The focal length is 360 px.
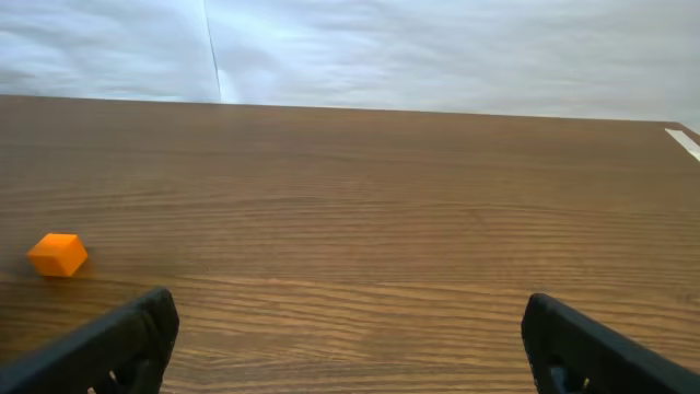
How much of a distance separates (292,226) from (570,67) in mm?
524

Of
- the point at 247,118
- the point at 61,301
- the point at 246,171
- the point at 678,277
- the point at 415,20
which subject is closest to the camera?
the point at 61,301

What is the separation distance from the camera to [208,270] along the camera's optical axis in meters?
0.325

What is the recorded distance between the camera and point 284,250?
349 mm

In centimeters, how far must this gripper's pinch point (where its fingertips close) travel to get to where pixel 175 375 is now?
21.0

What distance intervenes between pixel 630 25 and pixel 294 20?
0.509 metres

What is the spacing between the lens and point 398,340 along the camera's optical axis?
275mm

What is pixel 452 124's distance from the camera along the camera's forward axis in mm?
594

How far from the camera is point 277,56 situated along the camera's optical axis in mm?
578

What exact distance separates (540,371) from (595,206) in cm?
41.8

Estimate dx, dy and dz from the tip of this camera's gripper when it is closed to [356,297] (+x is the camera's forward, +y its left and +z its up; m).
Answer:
(0.208, -0.006, -0.052)

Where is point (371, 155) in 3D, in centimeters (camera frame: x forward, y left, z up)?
(50.2, -3.2, 6.3)

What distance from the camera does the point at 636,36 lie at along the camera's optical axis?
0.549m

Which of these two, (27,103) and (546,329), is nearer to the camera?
(546,329)

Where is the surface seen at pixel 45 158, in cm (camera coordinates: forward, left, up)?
(46.7, 39.8, 5.6)

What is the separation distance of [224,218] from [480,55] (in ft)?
1.523

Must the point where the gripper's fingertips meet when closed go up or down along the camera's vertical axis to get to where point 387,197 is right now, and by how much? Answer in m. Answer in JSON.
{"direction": "up", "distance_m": 0.034}

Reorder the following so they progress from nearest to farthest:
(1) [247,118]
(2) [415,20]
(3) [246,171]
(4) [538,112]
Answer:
(3) [246,171] < (2) [415,20] < (1) [247,118] < (4) [538,112]

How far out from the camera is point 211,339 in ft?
0.881

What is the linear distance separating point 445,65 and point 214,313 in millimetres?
503

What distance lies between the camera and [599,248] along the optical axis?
1.204 ft

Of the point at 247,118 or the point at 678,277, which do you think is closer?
the point at 678,277

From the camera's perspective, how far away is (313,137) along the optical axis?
540mm

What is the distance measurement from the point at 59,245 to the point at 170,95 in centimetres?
39.0

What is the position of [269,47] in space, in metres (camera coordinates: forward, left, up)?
(0.570, 0.125, 0.244)

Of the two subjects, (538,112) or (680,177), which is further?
(538,112)

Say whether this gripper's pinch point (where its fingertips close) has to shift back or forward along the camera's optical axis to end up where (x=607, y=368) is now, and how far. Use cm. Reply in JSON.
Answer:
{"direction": "back", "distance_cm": 3.0}
